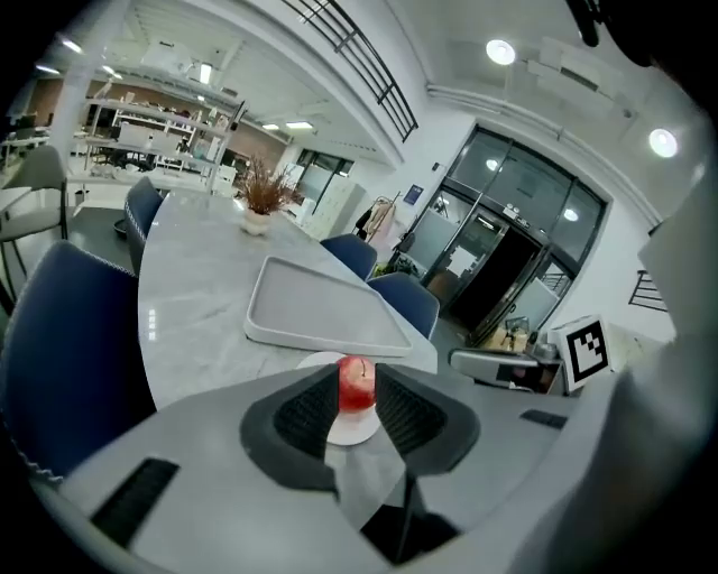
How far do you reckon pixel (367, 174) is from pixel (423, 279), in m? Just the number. 3.1
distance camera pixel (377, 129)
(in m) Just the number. 2.5
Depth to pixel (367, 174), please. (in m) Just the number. 4.0
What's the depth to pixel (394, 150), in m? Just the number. 3.1
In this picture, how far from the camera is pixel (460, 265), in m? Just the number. 3.3
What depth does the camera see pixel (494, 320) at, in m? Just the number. 2.5
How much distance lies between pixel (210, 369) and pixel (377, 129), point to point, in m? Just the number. 3.9
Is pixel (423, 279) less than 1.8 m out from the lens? No
